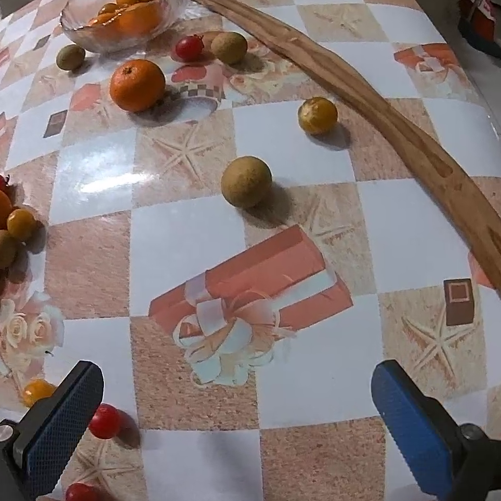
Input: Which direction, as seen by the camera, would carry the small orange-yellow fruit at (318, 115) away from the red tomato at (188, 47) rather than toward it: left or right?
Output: right
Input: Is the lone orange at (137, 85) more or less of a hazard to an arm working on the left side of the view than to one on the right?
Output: more
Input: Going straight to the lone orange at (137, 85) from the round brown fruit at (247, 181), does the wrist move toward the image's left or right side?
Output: left
